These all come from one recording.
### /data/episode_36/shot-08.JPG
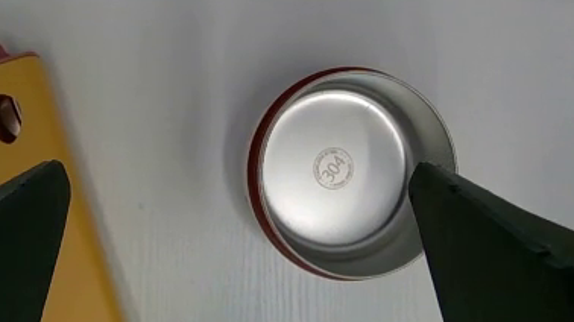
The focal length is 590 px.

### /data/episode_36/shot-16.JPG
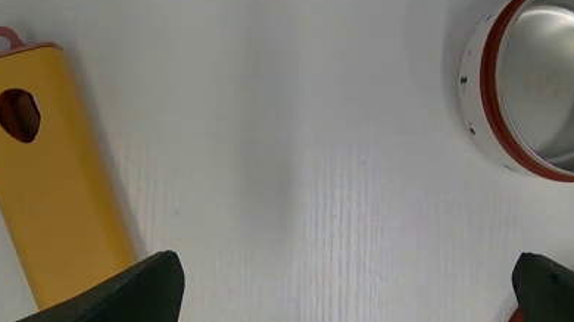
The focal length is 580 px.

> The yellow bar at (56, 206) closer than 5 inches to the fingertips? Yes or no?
no
